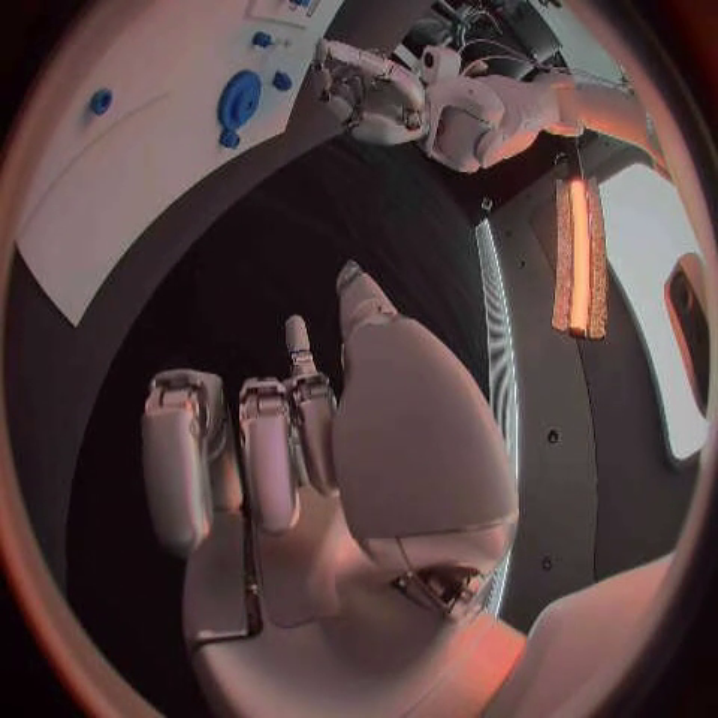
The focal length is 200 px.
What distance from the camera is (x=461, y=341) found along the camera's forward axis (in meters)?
1.22

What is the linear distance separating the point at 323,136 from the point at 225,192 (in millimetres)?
389

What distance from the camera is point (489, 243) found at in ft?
6.43

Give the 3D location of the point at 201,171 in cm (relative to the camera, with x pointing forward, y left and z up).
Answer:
(16.6, 18.9, 18.7)

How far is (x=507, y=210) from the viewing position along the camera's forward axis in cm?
185.2

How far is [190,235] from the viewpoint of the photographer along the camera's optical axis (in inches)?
8.95

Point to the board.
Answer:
(135,193)

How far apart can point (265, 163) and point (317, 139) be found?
0.783 feet

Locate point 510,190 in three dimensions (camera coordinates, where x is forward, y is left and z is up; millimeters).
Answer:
(1770, -2014, 1728)

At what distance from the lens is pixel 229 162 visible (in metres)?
0.21

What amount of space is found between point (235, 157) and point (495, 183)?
3023mm

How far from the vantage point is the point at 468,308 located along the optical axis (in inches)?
56.11

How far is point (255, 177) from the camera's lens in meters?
0.30

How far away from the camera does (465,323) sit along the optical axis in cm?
132.0
